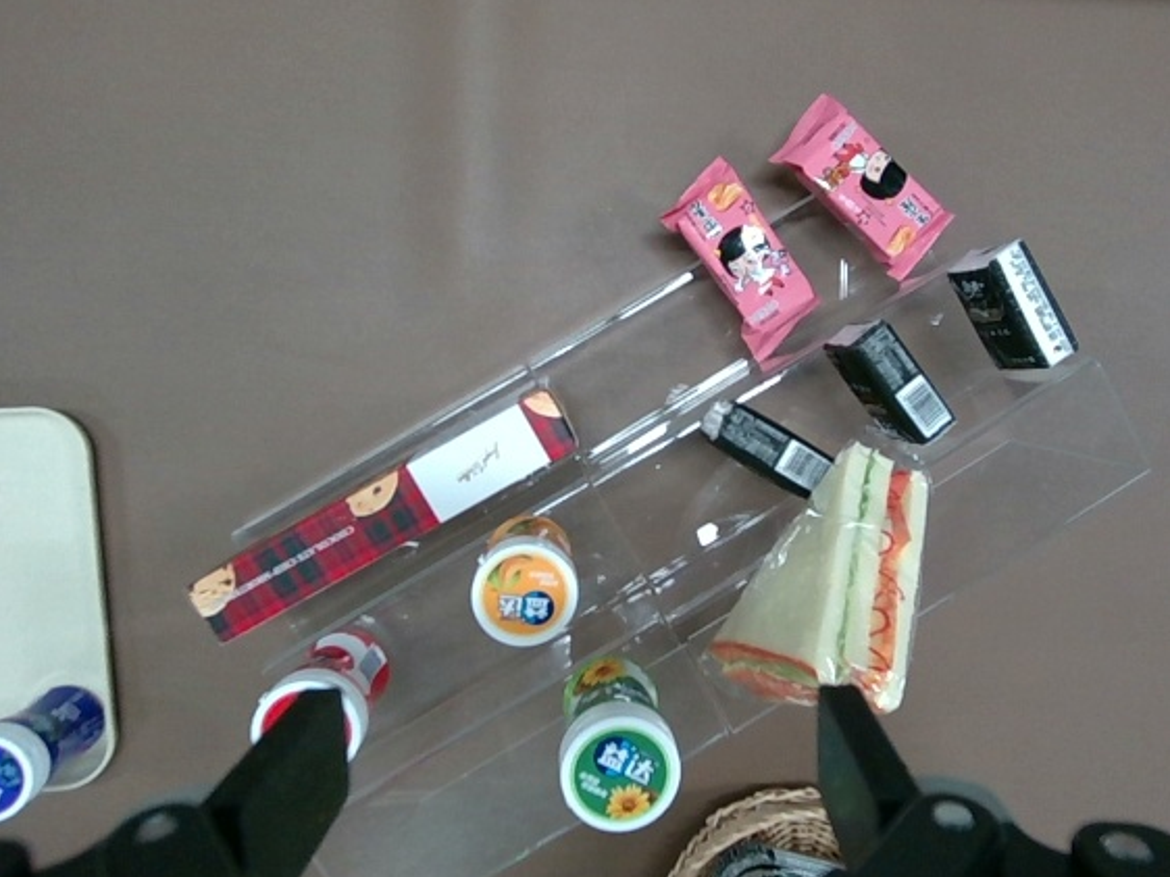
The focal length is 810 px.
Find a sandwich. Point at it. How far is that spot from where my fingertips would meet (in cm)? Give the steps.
Where the fingertips would meet: pixel (589, 693), depth ≈ 15.5 cm
Sandwich: pixel (823, 615), depth ≈ 35.3 cm
Ahead = object depth - fingertip depth = 35.3 - 15.5 = 19.8 cm
Right of the fingertips ≈ 9.1 cm
Down from the fingertips ≈ 3.4 cm
Straight-line distance = sqrt(ahead^2 + right^2 + down^2) = sqrt(19.8^2 + 9.1^2 + 3.4^2) = 22.1 cm
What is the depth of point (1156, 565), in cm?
62.6
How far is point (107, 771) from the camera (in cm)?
55.9
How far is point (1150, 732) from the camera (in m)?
0.633
